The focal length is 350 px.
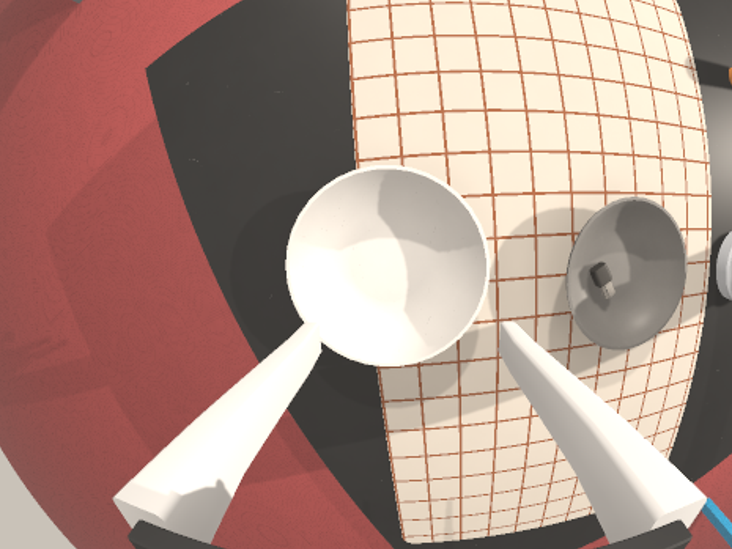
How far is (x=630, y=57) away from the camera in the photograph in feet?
0.752

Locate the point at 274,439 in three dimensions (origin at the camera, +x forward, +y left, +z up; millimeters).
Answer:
(1146, 345, -593)

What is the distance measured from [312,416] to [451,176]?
271 millimetres

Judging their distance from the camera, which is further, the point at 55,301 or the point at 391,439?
the point at 55,301

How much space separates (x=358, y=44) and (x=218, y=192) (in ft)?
0.616

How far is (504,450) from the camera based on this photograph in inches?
12.82

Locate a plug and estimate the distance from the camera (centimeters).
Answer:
(602, 279), 26.2 centimeters

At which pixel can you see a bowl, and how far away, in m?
(388,265), 0.298 m

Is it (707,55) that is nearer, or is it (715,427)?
(707,55)

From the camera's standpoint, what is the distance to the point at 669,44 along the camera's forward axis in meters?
0.215

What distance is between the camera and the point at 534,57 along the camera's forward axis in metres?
0.248

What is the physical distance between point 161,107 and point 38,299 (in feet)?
5.702

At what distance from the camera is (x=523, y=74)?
253 mm

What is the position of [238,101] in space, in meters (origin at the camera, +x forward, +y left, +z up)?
(0.290, 0.125, 0.163)

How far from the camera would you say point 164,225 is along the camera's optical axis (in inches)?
40.93

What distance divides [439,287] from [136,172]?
1.202m

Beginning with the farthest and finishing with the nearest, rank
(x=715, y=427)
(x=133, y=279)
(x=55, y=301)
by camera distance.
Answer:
1. (x=55, y=301)
2. (x=133, y=279)
3. (x=715, y=427)

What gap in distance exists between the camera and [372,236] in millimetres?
295

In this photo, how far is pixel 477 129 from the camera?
27.0cm
